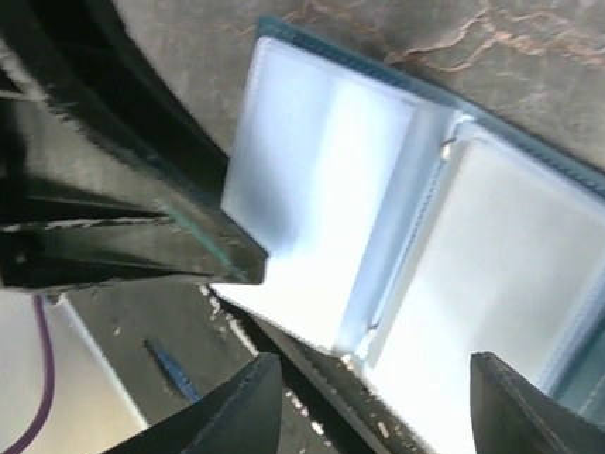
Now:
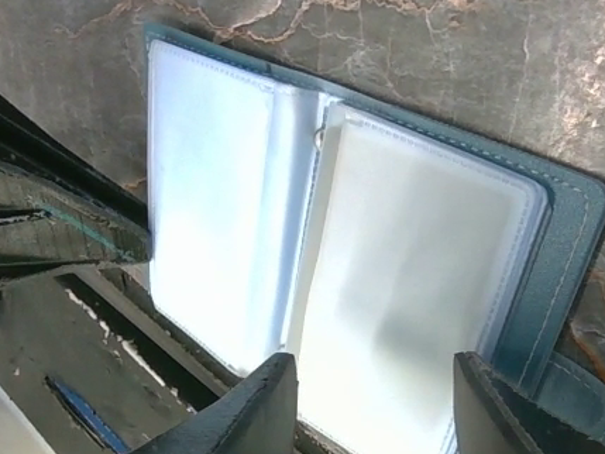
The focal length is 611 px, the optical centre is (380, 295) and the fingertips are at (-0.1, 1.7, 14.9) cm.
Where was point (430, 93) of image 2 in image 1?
[602, 144]
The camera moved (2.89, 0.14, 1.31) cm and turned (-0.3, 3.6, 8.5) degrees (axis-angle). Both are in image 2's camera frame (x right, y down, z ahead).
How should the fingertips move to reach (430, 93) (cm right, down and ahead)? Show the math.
Match in image 1: (602, 144)
Lens distortion: small
Without the rotation = (602, 144) rotated by (0.3, -3.6, -8.5) degrees = (536, 116)
Shift in x = 536 − 430 = 106 px
Pixels from centre = 536 − 380 = 156 px
Depth = (focal length × move right − pixels from centre × move ahead) / shift = (611 × 2.89 − 156 × 1.31) / 106 = (1765.79 − 204.36) / 106 = 1561.43 / 106 = 14.7 cm
Right of the camera = (x − centre x) × depth / focal length = (430 − 380) × 14.7 / 611 = 1.2 cm
Down from the camera = (y − centre y) × depth / focal length = (93 − 295) × 14.7 / 611 = -4.9 cm
Offset = (right, down, depth) − fingertips = (1.2, -4.9, 14.7) − (-0.1, 1.7, 14.9) = (1.3, -6.6, -0.2) cm
If I closed now, would that point be between the fingertips? no
